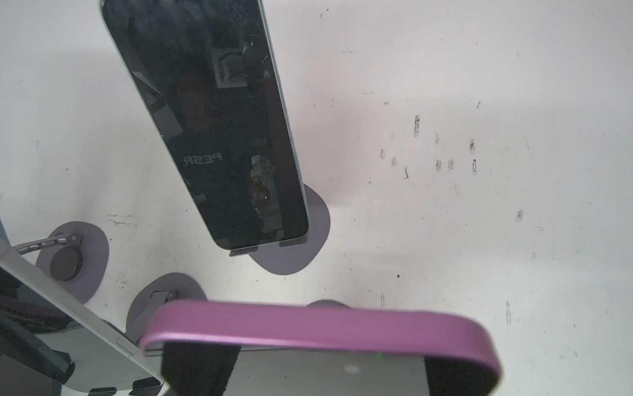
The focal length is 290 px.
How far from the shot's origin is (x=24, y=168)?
32.2cm

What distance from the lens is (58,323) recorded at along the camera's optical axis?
0.449ft

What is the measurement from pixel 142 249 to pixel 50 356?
12.7 centimetres

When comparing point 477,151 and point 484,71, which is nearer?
point 477,151

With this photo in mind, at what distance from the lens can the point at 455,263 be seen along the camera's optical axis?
0.240 meters

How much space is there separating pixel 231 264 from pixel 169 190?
0.339ft

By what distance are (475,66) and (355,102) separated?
12.0cm

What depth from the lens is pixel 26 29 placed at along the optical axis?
1.266 feet

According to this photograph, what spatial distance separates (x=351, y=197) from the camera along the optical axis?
0.268 metres

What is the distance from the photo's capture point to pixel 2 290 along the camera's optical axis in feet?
0.388

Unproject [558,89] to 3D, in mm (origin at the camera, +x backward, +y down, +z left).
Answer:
(-278, -94, -223)

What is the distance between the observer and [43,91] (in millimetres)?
352

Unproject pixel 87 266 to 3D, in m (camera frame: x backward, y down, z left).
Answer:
(-0.278, 0.065, 0.232)

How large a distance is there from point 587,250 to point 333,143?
224mm

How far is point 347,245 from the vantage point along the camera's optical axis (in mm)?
255

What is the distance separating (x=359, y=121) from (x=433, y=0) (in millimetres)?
158

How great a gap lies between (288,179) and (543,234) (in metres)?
0.217

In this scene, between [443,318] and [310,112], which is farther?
[310,112]

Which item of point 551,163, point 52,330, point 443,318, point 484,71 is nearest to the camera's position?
point 443,318

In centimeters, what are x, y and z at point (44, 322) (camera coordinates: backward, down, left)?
(-13.5, 5.8, 13.6)

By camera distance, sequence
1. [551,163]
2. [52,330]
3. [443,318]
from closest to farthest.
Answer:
[443,318], [52,330], [551,163]

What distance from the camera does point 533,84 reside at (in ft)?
0.927
